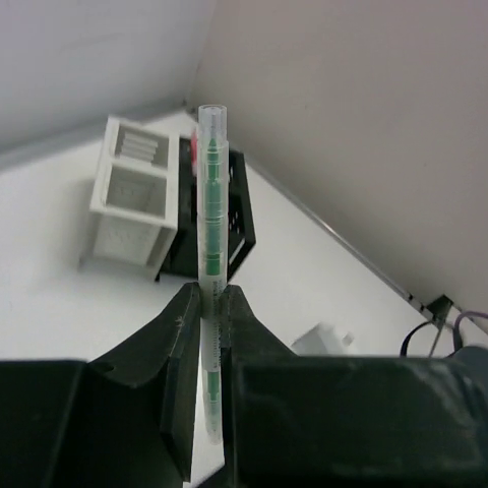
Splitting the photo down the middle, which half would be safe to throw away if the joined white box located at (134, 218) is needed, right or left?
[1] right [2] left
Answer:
1
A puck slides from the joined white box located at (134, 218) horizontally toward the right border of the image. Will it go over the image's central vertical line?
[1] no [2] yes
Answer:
2
